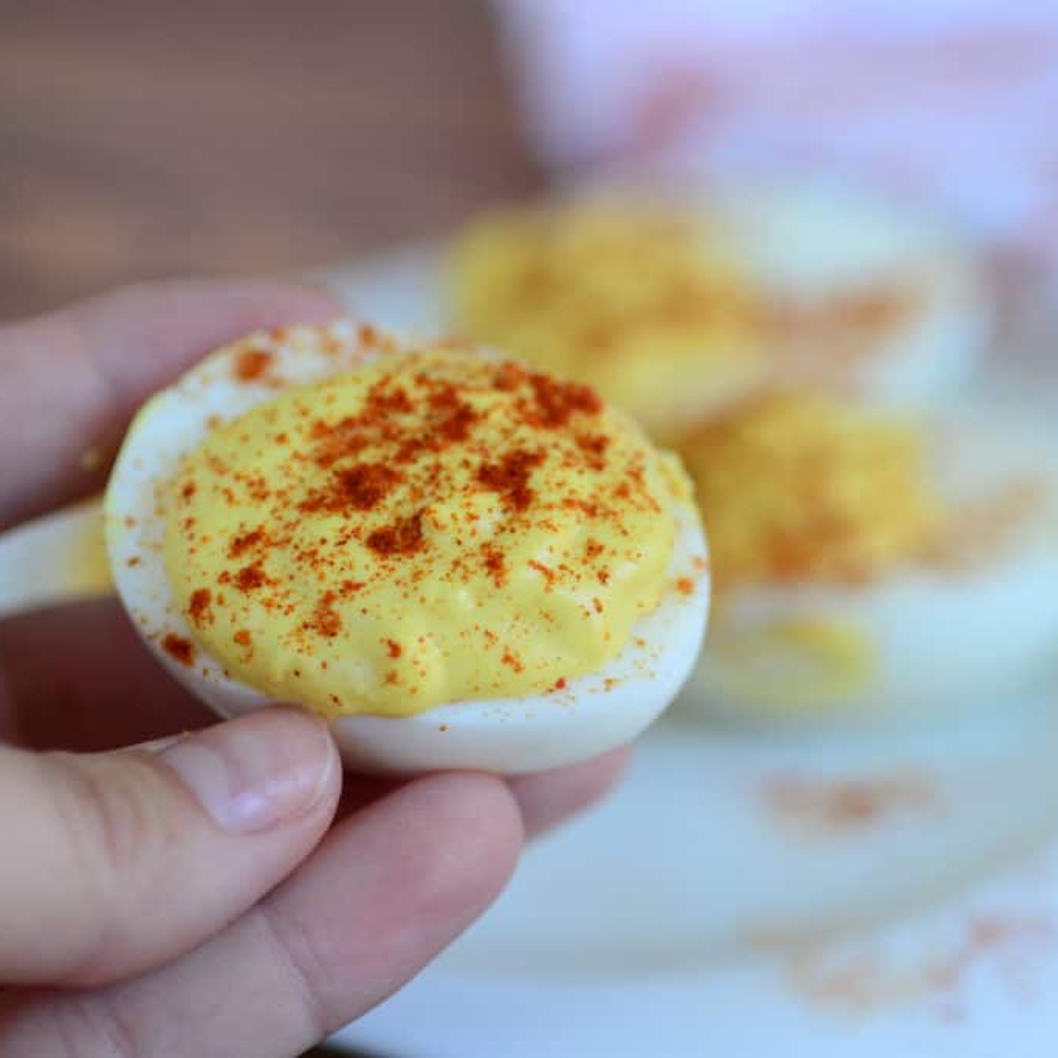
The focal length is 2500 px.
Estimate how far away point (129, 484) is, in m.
0.234
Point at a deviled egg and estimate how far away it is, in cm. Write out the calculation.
Position in the image: (409, 547)
Opposite edges: (113, 471), (704, 623)
Span in the image = √((704 - 113)² + (623 - 471)²) = 610 px
True span ≈ 5.5 cm
Distance = focal length × true span / span in the image = 2500 × 5.5 / 610 = 22.5 cm
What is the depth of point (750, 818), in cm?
29.8
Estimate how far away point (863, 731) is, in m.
0.311
